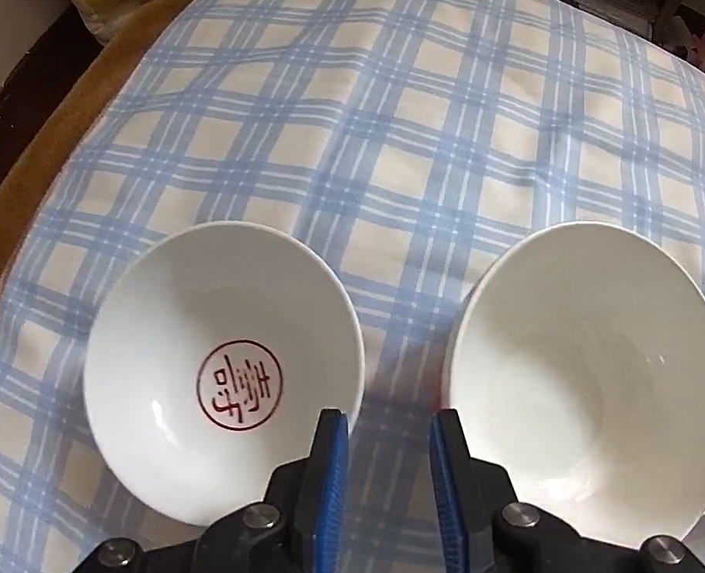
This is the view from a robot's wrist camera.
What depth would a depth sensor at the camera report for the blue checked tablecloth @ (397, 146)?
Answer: 25.0 centimeters
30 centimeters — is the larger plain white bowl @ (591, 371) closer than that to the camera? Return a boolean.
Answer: True
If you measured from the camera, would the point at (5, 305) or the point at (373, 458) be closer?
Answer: The point at (373, 458)
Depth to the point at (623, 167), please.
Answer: 25.3 centimeters
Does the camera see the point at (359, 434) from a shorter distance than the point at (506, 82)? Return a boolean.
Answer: True
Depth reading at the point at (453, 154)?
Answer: 25.1 centimeters
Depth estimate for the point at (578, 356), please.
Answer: 19.6 centimeters
